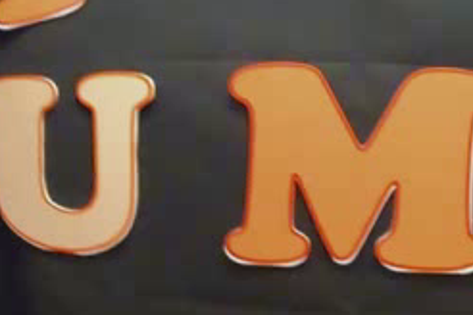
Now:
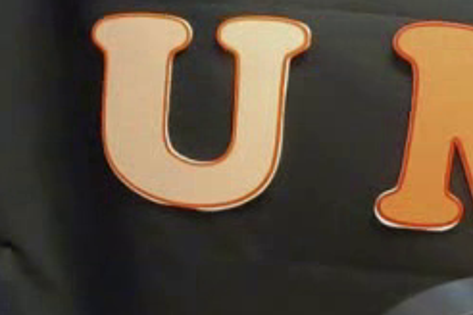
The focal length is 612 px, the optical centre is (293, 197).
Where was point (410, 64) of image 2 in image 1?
[246, 106]
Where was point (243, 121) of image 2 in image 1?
[103, 171]
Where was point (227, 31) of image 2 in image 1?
[85, 88]
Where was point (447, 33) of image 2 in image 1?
[280, 73]
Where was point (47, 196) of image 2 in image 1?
out of view
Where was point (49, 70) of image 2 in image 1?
out of view
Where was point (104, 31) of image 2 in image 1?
out of view
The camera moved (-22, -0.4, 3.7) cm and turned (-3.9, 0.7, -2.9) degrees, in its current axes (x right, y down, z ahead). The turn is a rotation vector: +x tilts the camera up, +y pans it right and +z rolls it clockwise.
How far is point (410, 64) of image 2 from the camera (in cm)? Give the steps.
Match in image 1: (246, 106)
Lens distortion: too large to triangulate
Depth ~ 78.4 cm
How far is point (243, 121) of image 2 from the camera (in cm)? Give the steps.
Match in image 1: (103, 171)
Lens distortion: too large to triangulate
Depth ~ 83.5 cm
